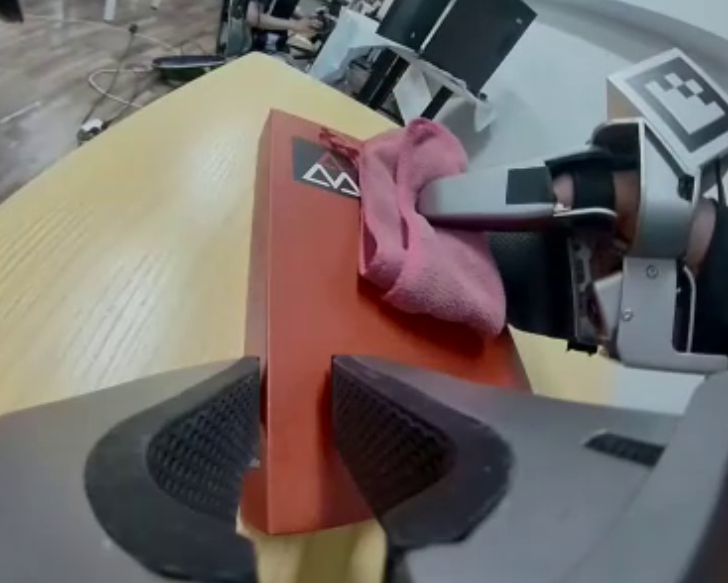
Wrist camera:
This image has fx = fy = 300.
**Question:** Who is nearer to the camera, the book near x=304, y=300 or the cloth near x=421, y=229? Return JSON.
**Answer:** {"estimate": "book"}

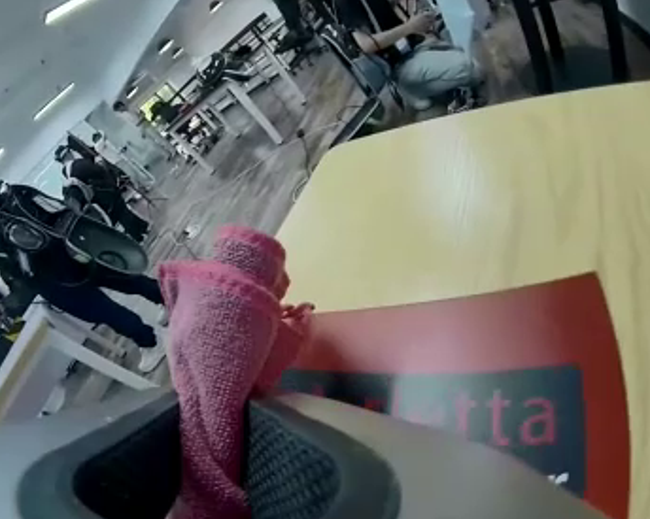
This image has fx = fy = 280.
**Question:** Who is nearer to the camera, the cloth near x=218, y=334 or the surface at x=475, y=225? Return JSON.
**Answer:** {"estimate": "cloth near x=218, y=334"}

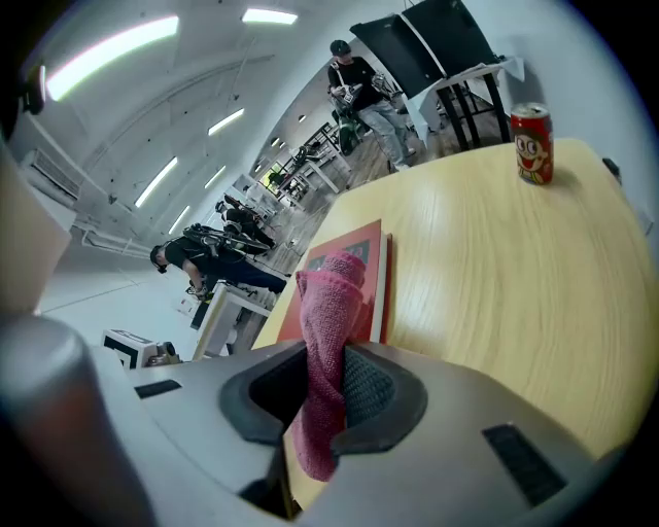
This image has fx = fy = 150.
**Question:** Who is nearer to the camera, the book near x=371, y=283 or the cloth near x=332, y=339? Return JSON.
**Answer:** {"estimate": "cloth"}

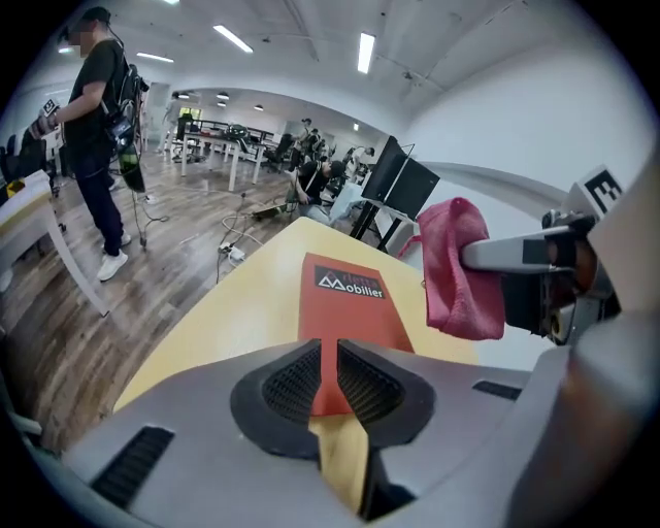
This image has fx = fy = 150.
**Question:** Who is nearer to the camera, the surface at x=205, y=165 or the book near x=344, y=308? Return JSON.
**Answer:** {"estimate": "book near x=344, y=308"}

